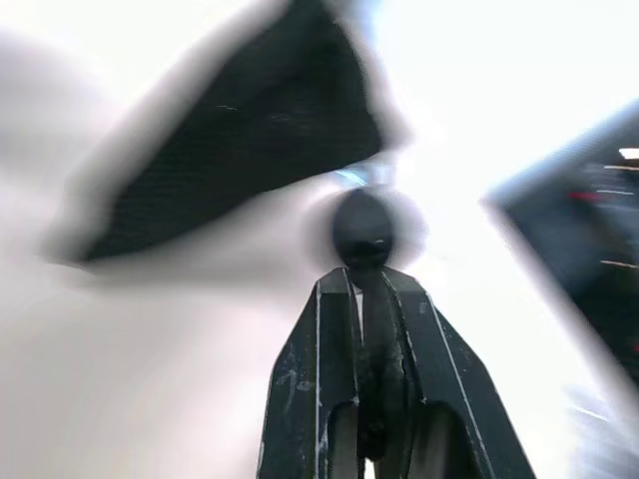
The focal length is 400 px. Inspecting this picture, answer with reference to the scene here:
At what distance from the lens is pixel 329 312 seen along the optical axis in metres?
0.073

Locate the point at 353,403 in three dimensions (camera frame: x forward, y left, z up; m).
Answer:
(0.057, -0.006, -0.024)

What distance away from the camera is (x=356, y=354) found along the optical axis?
64mm

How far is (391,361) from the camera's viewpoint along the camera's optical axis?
6.6 centimetres

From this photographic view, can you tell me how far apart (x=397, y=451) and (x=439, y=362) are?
0.016m

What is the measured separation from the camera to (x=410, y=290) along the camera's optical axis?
7.8cm

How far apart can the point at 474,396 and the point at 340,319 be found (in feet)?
0.081

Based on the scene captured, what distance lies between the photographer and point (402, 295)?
0.252 ft

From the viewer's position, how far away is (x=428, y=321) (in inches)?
2.77

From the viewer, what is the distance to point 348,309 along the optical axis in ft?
0.240

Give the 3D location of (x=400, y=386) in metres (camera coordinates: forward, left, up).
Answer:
(0.063, -0.014, -0.024)

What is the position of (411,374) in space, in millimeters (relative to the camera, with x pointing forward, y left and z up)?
(61, -16, -22)

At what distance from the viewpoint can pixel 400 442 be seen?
0.062m

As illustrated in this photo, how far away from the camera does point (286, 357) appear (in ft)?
0.214

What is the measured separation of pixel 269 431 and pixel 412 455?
0.024m
